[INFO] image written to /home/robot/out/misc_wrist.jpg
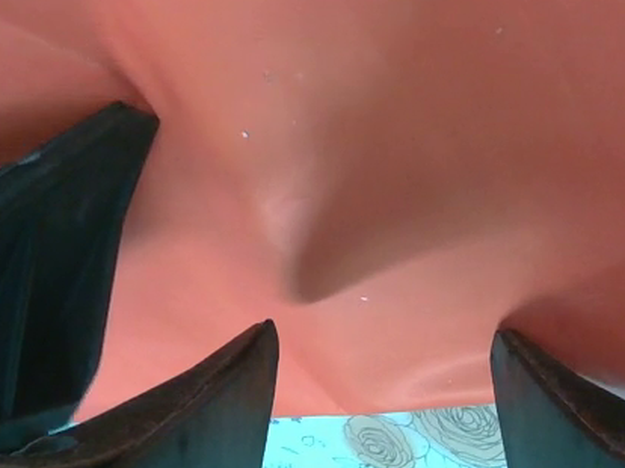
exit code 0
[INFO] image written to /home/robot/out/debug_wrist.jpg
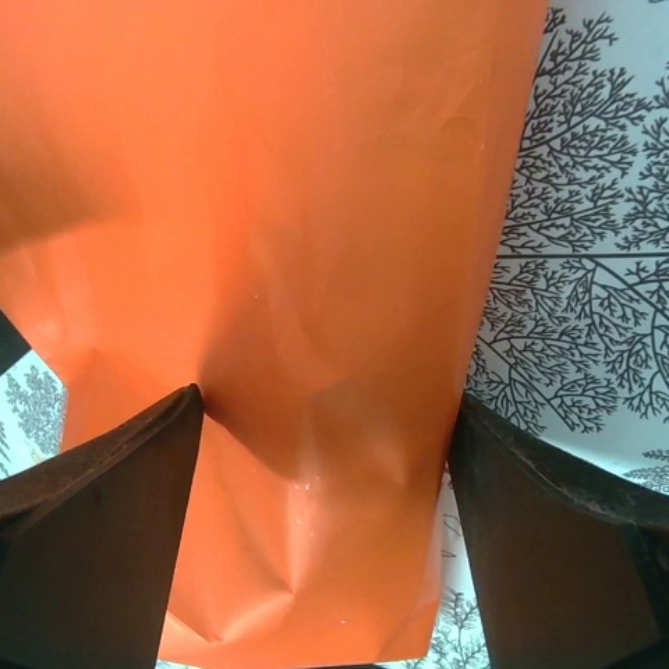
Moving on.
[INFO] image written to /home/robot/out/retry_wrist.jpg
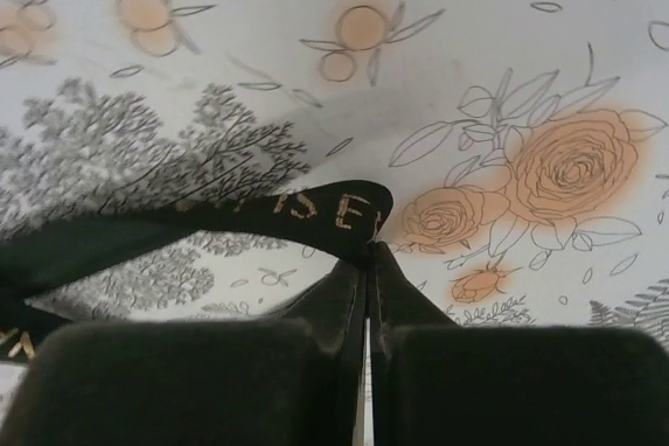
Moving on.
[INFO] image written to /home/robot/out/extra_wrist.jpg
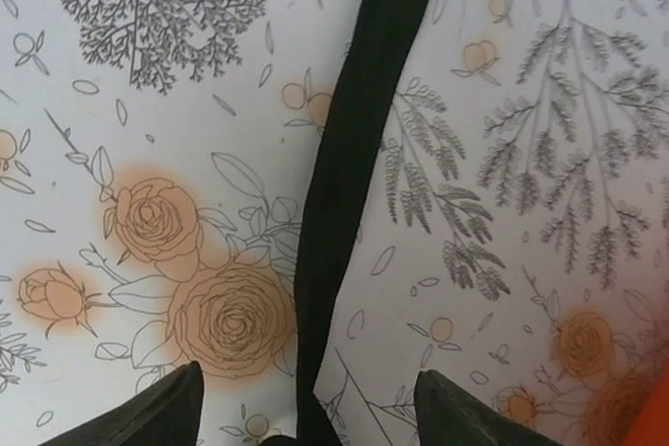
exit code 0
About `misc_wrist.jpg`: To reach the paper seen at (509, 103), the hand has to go right.
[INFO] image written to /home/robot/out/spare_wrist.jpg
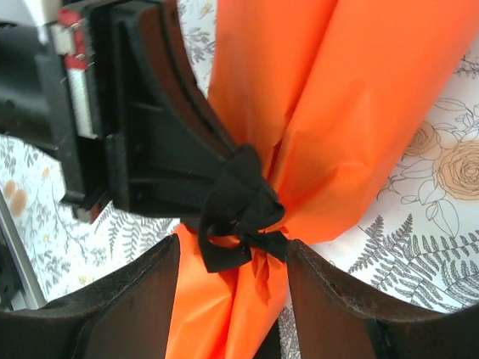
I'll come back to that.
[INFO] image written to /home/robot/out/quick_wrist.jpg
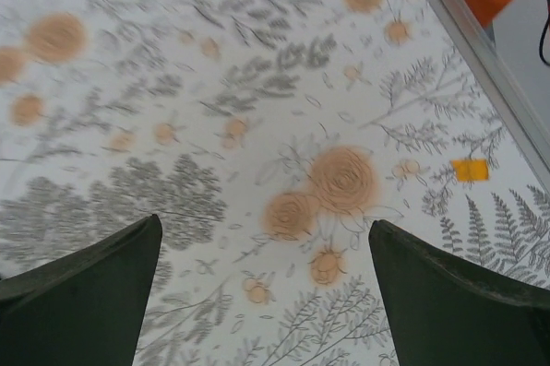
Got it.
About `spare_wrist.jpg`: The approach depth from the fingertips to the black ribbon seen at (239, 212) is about 34mm.
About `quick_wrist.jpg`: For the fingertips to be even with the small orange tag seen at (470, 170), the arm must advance 80mm.
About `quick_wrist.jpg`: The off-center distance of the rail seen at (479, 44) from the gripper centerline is 160mm right.
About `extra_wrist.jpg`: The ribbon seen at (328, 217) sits 59mm from the gripper's fingertips.
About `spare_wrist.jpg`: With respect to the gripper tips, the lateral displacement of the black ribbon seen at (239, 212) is 3mm right.
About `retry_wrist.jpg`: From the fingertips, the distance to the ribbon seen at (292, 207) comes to 29mm.
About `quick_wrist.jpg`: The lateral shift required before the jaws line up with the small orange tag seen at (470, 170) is 136mm right.
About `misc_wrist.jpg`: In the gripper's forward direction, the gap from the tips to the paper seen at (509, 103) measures 21mm.
